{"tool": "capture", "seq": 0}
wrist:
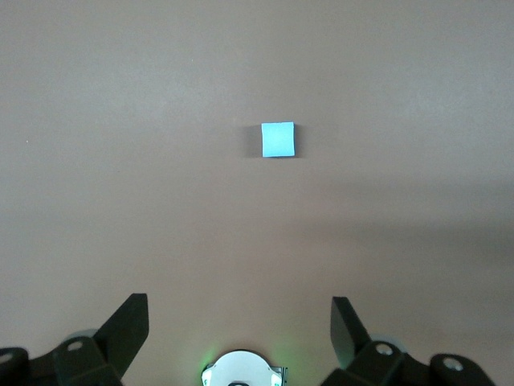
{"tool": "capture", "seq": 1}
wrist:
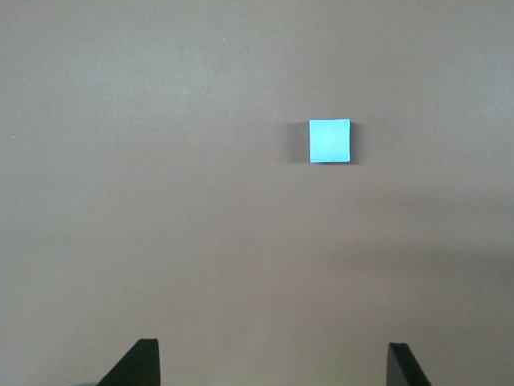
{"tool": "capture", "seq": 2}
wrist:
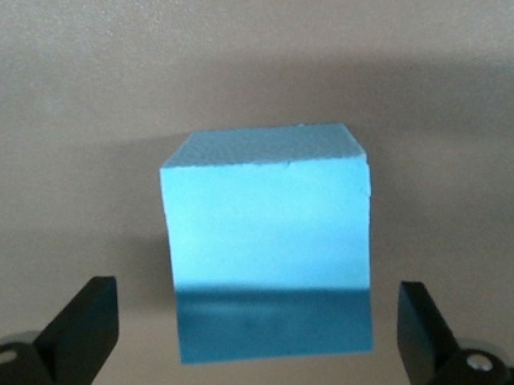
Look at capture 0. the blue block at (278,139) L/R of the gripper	Right
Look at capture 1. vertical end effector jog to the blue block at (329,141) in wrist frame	138 millimetres up
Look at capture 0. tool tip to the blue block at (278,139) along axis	416 millimetres
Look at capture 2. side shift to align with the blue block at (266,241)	5 millimetres right
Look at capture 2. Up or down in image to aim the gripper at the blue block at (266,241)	Up
